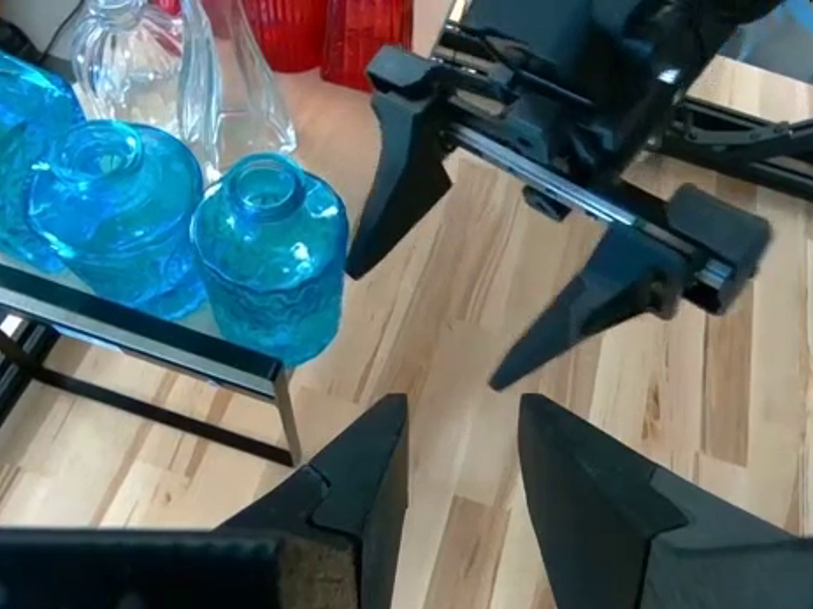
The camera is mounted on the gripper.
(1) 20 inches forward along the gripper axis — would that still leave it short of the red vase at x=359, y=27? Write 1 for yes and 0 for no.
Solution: 0
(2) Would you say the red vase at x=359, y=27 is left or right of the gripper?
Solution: left
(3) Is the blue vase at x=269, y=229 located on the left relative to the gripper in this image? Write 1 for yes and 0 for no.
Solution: 1
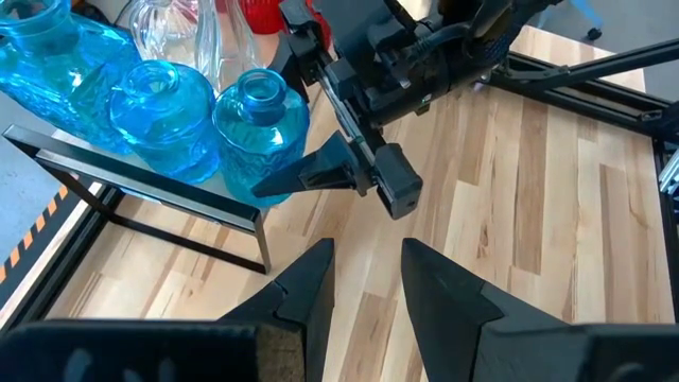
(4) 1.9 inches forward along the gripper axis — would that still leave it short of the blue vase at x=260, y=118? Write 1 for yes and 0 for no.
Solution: 1
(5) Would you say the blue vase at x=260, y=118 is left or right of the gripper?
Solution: left
